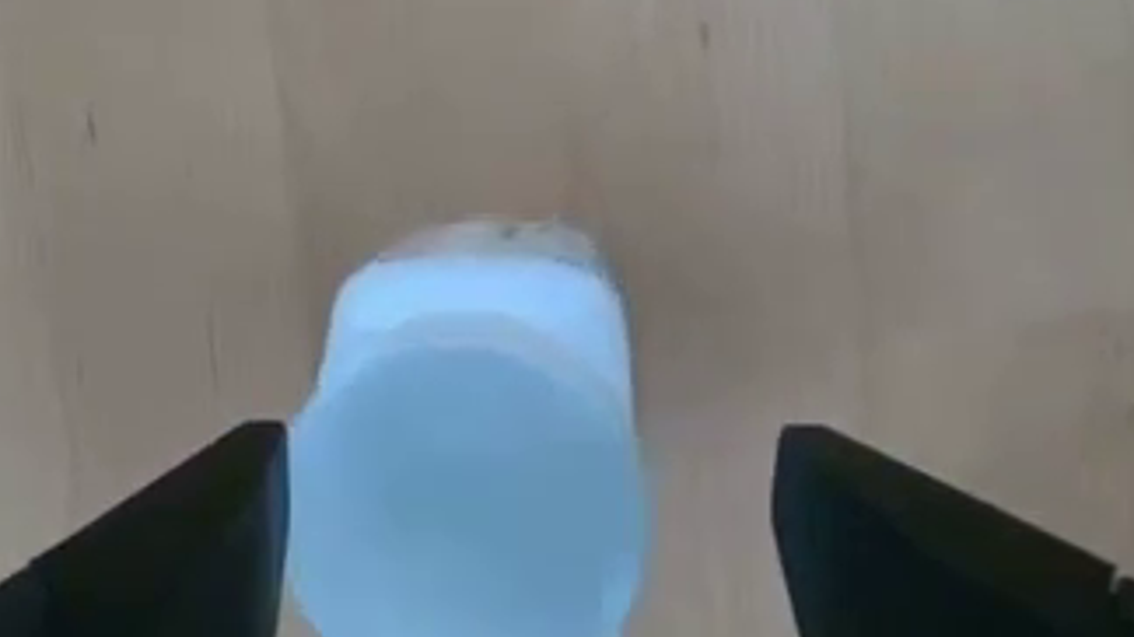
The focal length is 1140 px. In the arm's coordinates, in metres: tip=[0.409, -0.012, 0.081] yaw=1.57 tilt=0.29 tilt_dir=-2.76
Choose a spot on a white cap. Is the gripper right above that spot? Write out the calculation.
White cap: at (470, 488)
Spot straight below the gripper: (539, 460)
Offset right in the image ~ -0.007 m
Offset up in the image ~ -0.003 m
Image right, in the arm's axes = (cos(yaw), sin(yaw)) = (cos(1.57), sin(1.57)) = (0.001, 1.000)
Image up, in the arm's axes = (-sin(yaw), cos(yaw)) = (-1.000, 0.001)
Move = offset right * image right + offset up * image up = -0.007 * (0.001, 1.000) + (-0.003) * (-1.000, 0.001) = (0.003, -0.007) m
Goal = tip + move = (0.409, -0.012) + (0.003, -0.007) = (0.412, -0.019) m
Length of the move = sqrt(0.003**2 + (-0.007)**2) = 0.008 m
Lined up (within 0.02 m)? 0.008 < 0.02, so yes
